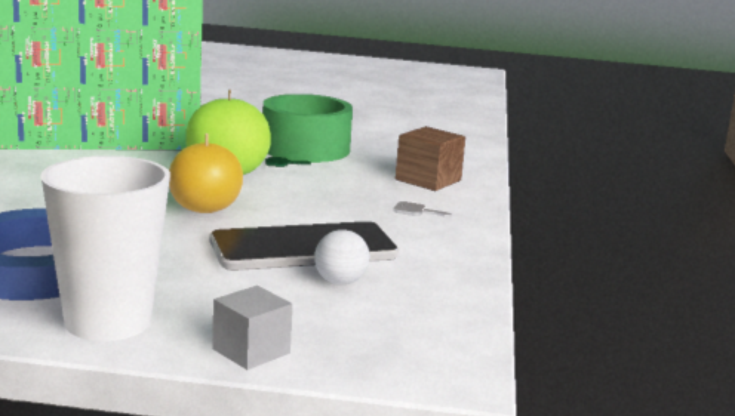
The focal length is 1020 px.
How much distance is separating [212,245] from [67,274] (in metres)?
0.175

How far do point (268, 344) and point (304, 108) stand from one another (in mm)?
496

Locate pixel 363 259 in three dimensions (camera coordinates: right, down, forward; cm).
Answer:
(-0.3, 3.7, 72.9)

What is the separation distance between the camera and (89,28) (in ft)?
3.171

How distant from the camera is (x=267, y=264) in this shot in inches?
29.92

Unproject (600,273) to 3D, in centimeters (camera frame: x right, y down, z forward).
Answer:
(58.0, 16.2, 251.3)

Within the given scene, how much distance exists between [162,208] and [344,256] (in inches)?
5.76

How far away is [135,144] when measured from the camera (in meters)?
1.015

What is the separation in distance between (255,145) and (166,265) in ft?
0.665

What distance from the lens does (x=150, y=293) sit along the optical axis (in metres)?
0.651

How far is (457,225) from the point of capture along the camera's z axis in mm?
876

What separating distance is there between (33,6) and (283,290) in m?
0.416

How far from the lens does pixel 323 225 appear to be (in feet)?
2.728

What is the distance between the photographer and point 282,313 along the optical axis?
2.051ft

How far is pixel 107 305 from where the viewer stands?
2.068 ft

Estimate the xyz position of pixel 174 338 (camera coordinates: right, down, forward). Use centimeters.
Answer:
(-12.3, 8.3, 65.0)

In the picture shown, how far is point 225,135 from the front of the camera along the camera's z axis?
913mm
